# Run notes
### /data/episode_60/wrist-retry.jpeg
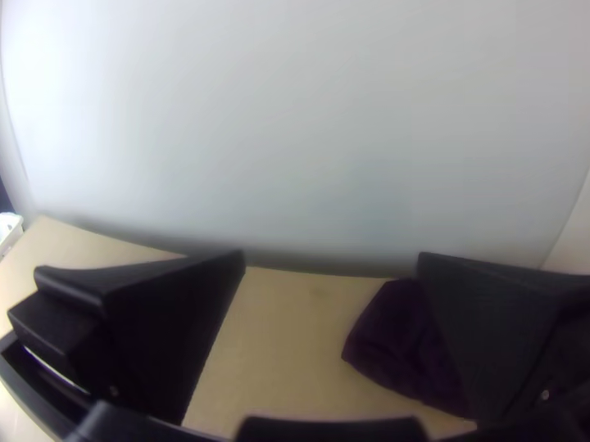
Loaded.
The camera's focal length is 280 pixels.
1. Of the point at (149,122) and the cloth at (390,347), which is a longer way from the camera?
the point at (149,122)
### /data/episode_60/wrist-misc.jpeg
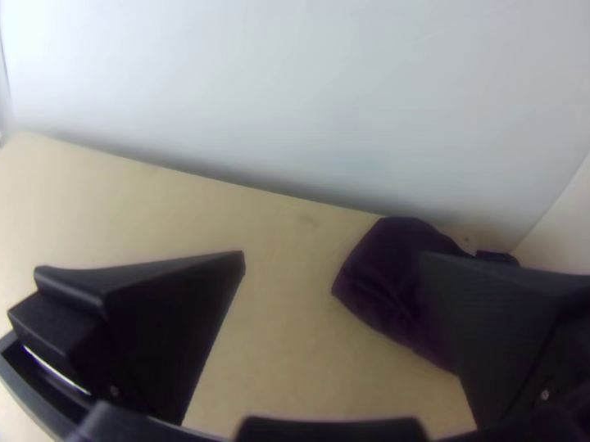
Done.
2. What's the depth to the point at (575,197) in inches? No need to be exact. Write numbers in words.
seventeen inches
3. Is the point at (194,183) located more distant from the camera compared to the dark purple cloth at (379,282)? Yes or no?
yes
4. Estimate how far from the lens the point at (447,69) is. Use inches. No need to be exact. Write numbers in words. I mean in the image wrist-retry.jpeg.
thirteen inches
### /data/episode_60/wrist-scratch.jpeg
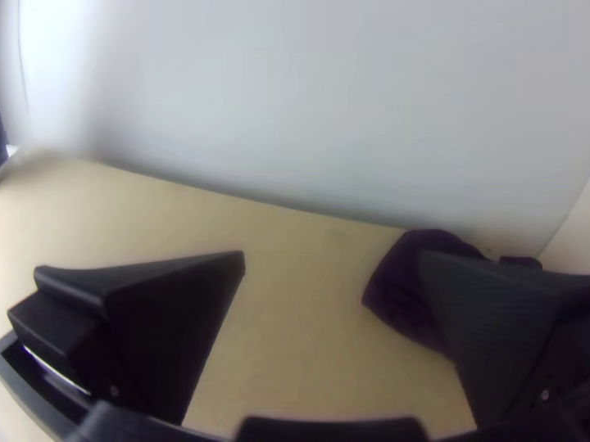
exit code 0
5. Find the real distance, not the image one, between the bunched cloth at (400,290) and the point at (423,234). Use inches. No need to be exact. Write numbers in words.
five inches
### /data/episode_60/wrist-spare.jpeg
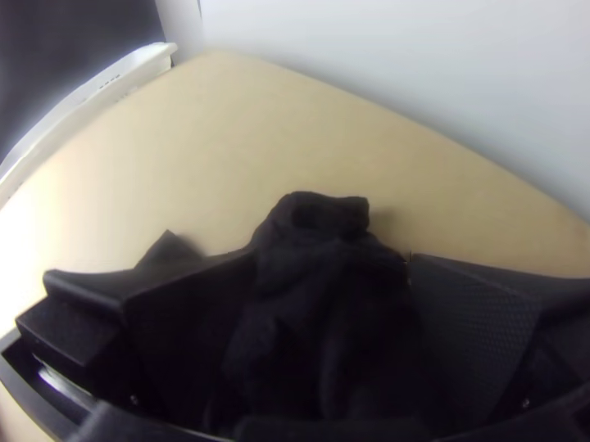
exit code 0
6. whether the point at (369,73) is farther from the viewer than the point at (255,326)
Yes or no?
yes
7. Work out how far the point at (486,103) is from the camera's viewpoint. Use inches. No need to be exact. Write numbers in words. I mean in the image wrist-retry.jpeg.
fourteen inches
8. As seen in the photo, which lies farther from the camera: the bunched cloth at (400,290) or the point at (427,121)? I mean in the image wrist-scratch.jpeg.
the point at (427,121)
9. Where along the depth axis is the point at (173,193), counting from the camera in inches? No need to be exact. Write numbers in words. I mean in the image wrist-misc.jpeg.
seventeen inches
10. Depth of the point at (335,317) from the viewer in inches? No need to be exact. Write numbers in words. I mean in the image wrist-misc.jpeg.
fourteen inches
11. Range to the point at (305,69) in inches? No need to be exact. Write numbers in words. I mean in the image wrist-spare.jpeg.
nineteen inches
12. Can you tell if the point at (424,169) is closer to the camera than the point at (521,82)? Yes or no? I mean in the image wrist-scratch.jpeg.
no
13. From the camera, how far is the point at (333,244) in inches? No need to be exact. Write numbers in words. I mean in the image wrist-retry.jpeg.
twenty-four inches
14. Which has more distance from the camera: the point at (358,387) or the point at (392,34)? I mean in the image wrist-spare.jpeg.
the point at (392,34)
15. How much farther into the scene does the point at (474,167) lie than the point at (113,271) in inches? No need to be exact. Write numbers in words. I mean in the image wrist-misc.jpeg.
seventeen inches
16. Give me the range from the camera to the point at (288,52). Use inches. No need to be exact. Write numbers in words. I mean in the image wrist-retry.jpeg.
fifteen inches
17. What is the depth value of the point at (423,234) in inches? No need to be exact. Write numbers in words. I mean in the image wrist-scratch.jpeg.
sixteen inches
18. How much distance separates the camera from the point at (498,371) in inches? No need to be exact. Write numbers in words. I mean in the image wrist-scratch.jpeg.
two inches
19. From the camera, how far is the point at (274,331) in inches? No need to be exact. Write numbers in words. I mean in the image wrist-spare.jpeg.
five inches
